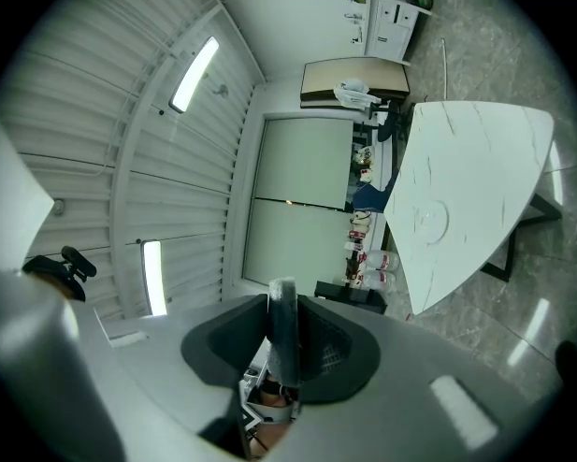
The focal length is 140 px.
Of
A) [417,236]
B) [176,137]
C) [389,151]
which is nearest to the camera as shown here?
[417,236]

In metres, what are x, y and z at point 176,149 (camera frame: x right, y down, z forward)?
(-1.448, -1.056, 1.378)

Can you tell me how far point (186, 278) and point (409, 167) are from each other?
2.915 m

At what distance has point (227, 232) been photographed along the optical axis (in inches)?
111.90

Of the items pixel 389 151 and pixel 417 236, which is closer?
pixel 417 236

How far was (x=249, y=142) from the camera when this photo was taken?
2.604 m

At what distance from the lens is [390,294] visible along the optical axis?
5.854 feet

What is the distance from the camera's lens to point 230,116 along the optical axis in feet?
6.966

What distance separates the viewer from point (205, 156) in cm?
189.4

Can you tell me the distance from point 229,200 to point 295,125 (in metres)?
2.151

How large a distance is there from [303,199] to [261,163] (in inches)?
49.20

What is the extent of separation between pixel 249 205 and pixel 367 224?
2.350 m

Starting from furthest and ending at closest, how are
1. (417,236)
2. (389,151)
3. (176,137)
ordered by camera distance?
(389,151)
(176,137)
(417,236)

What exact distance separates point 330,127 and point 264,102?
1.627m

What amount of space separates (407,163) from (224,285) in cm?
360.6

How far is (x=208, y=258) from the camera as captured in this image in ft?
7.989

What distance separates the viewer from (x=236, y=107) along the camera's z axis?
2153 mm

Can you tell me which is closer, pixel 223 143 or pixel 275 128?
pixel 223 143

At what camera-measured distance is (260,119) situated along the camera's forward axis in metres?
2.564

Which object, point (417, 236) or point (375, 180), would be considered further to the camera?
point (375, 180)

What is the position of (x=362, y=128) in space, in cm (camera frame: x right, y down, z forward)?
(133.3, -183.3, 203.8)

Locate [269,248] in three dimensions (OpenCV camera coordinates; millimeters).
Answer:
(-398, 370, 2978)

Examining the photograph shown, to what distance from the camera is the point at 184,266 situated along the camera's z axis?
6.230 feet
